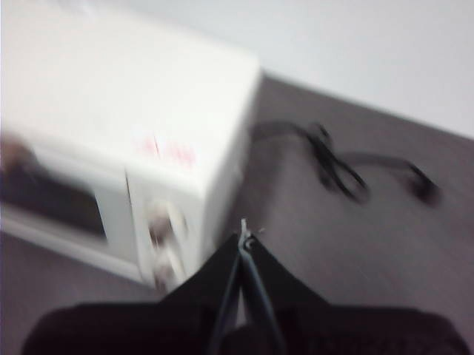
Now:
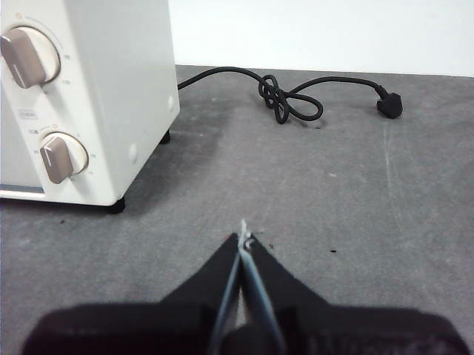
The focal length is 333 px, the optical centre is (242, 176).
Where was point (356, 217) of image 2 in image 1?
hidden
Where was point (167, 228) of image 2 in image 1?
hidden
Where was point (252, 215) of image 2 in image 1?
hidden
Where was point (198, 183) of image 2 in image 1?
hidden
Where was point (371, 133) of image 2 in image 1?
[401, 221]
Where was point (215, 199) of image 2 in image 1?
hidden
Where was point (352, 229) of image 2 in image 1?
hidden
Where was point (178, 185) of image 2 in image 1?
hidden
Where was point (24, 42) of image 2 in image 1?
[165, 223]
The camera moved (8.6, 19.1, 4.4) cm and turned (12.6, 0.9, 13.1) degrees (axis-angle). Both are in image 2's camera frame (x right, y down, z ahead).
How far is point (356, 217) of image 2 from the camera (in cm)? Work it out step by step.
Match in image 1: hidden, so can't triangulate
Depth ~ 32.5 cm
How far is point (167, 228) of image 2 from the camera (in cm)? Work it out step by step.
Match in image 1: hidden, so can't triangulate
Depth ~ 30.9 cm
